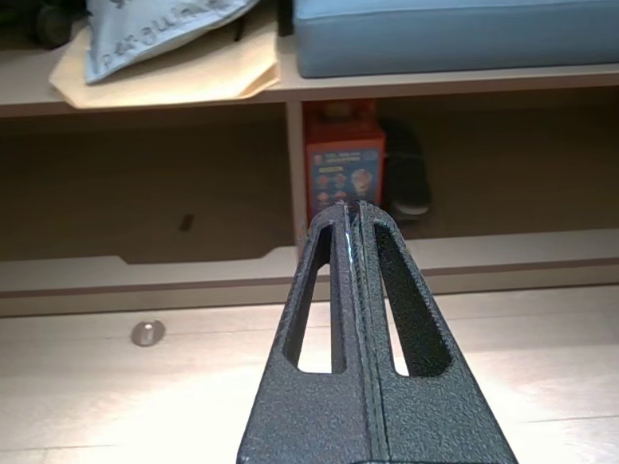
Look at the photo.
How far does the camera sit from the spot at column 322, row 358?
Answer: 33.0 in
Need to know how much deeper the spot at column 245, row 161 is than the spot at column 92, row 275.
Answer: 9.0 in
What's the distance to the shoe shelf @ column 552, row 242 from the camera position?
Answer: 37.0 in
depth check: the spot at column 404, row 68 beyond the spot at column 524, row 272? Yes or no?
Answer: No
